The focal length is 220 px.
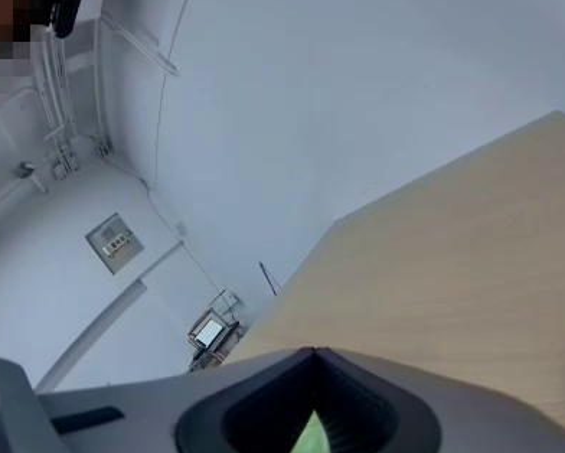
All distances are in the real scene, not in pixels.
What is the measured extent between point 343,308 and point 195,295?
229.6 cm

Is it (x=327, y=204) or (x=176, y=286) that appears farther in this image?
(x=176, y=286)

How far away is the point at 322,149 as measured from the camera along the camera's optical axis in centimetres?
87.7

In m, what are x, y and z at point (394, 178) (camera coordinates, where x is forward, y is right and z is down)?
(0.758, 0.420, -0.191)

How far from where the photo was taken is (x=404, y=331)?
0.249 metres

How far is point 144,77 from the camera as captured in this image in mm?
1257

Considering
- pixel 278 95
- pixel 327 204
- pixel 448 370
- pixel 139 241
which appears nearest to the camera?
pixel 448 370

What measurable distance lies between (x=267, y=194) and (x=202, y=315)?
1574mm

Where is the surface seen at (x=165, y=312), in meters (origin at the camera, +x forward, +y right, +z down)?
(2.136, -1.284, 0.893)

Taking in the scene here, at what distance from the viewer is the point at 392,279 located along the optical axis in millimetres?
366

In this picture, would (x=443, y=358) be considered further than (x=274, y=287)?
No

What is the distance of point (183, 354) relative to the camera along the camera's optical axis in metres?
2.089

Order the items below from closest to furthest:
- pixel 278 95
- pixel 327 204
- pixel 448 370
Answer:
pixel 448 370 → pixel 278 95 → pixel 327 204

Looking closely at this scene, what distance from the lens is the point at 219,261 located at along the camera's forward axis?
223.3cm

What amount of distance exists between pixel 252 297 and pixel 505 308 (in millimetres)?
2370

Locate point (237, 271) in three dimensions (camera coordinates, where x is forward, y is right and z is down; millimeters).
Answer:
(2138, -457, 446)

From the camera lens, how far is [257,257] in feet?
5.675

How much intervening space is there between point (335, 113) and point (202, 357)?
2.333 meters

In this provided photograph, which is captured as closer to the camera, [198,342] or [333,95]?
[333,95]

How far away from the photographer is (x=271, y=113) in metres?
0.912

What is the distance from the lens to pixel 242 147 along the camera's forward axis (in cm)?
113.9

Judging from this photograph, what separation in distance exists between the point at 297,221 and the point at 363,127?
63.2 cm

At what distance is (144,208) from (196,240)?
2.401ft
